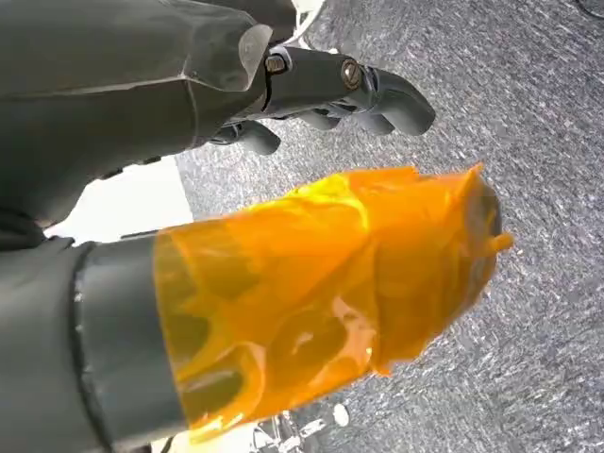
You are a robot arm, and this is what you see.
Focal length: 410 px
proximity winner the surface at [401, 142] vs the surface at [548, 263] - The surface at [548, 263]
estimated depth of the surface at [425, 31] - 25.6 inches
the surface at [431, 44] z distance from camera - 25.2 inches
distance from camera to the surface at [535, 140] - 20.1 inches
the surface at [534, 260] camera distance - 19.9 inches
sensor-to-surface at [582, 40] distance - 18.6 inches
